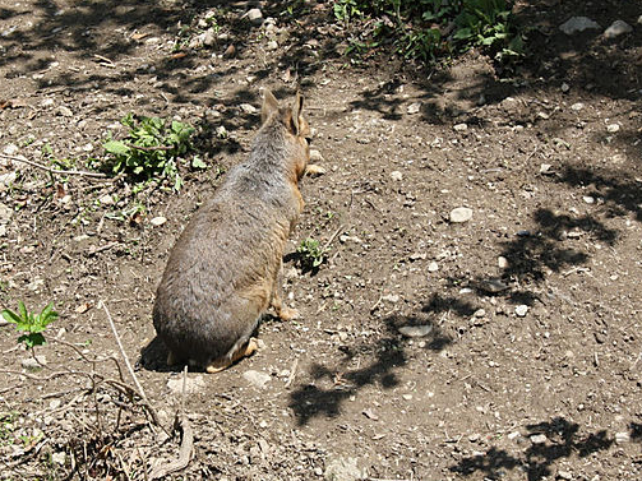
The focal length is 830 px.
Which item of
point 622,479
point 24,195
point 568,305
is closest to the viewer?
point 622,479

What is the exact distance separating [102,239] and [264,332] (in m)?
1.38

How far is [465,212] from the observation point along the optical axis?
5.50 metres

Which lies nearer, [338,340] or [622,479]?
[622,479]

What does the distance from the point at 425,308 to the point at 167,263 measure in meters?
1.56

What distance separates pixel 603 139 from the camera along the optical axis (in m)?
5.78

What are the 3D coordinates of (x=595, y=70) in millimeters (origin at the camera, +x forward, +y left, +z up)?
(6171, -1940, 1215)

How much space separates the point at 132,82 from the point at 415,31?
2304mm

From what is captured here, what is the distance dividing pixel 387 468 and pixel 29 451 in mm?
1897

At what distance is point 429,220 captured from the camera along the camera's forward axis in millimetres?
5494

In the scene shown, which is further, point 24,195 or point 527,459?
point 24,195

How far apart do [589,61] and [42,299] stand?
4.21 meters

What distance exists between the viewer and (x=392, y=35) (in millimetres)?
6725

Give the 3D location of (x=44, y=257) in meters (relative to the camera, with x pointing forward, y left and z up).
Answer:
(5.56, 1.91, -0.12)

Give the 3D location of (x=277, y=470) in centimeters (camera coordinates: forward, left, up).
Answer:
(427, 22, -117)

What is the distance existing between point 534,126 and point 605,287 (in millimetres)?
1443

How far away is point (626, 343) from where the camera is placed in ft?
15.4

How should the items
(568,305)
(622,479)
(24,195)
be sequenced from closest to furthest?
(622,479) → (568,305) → (24,195)

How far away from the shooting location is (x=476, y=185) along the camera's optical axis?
5.66m

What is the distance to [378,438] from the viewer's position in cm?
445

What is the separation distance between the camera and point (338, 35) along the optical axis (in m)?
6.86

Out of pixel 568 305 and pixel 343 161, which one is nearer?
pixel 568 305

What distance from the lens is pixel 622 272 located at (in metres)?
5.02
